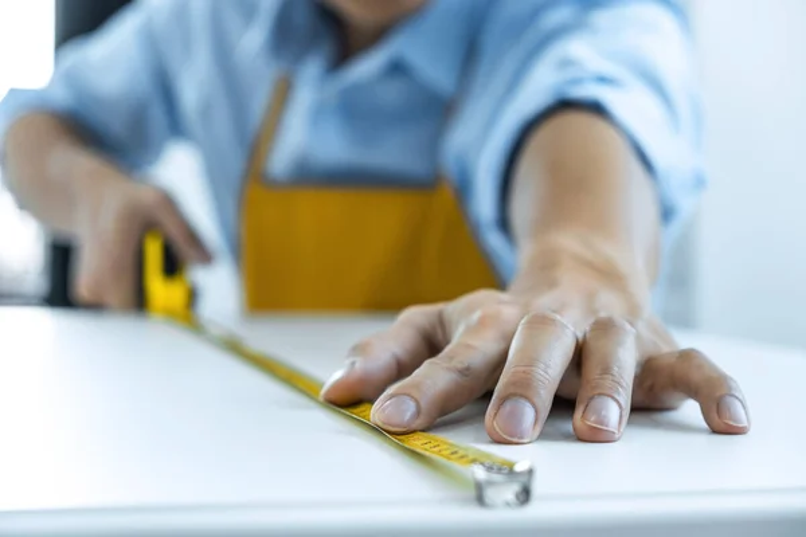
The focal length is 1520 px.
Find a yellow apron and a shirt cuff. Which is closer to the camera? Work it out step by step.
Yellow apron: at (351, 240), depth ≈ 148.2 cm
Shirt cuff: at (628, 118), depth ≈ 98.8 cm
Comparison: 98.8 < 148.2
Answer: shirt cuff
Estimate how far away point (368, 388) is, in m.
0.739
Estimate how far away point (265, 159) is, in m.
1.549
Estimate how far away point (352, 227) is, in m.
1.482
